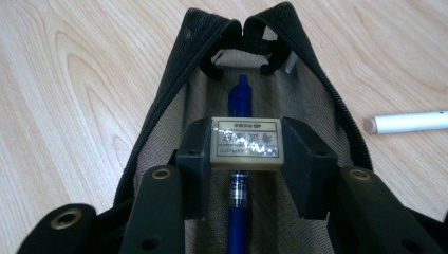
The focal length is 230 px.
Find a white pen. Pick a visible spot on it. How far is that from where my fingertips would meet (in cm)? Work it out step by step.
Where the fingertips would meet: pixel (241, 140), depth ≈ 11.2 cm
White pen: pixel (408, 121), depth ≈ 15.5 cm
Ahead = object depth - fingertip depth = 15.5 - 11.2 = 4.3 cm
Right of the fingertips ≈ 11.7 cm
Down from the fingertips ≈ -1.0 cm
Total distance = √(ahead² + right² + down²) = √(4.3² + 11.7² + (-1.0)²) = 12.5 cm
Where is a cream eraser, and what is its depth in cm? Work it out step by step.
Pixel: (245, 139)
Edge pixels: (247, 118), (247, 169)
Size in the image = 169 - 118 = 51 px
True size ≈ 2.2 cm
Depth = focal length · true size / size in the image = 230 · 2.2 / 51 = 9.9 cm
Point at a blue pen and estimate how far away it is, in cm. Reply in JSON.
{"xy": [240, 101], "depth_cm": 16.4}
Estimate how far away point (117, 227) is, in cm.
6.3
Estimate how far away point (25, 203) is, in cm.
15.9
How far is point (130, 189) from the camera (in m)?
0.085
